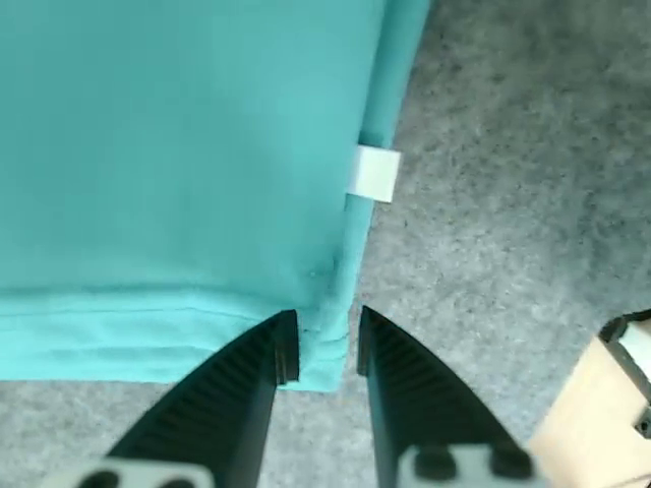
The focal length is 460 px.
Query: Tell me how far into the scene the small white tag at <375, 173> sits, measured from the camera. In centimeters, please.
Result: approx. 12 centimetres
